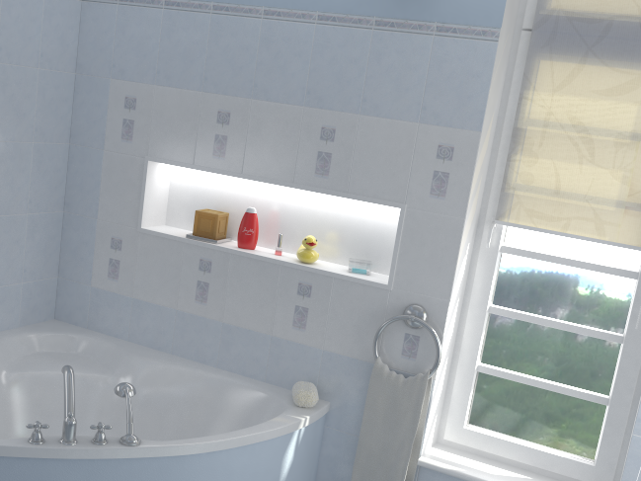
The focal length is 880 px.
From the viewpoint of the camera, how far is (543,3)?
3440 millimetres

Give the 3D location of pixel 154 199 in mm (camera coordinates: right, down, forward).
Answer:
(-788, -196, 4144)

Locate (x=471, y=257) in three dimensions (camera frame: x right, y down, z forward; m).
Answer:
(0.62, 0.07, 3.67)

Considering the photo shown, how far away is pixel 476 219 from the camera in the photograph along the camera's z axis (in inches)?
142

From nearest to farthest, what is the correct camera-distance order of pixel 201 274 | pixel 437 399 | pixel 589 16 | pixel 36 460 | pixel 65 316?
pixel 36 460
pixel 589 16
pixel 437 399
pixel 201 274
pixel 65 316

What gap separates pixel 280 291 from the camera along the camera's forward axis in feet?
12.5

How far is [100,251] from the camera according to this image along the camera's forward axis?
420cm

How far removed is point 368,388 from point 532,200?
3.28 ft

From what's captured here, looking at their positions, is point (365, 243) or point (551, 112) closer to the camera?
point (551, 112)

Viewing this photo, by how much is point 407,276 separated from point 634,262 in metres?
0.86

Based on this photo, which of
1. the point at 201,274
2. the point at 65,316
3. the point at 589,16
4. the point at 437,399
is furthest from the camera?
the point at 65,316

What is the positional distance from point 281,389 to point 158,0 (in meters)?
1.82

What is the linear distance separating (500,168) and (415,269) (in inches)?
20.7

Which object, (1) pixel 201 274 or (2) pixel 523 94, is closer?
(2) pixel 523 94

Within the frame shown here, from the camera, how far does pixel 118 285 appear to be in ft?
13.7

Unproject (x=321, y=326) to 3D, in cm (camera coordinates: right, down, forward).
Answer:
(0, 37, 374)

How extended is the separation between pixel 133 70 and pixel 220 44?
473 mm

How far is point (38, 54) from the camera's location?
3932 mm

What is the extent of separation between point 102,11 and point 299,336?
69.5 inches

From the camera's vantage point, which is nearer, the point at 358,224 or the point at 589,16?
the point at 589,16

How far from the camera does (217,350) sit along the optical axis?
3.97 m

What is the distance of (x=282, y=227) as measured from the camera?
4.00m

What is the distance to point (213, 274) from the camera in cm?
395
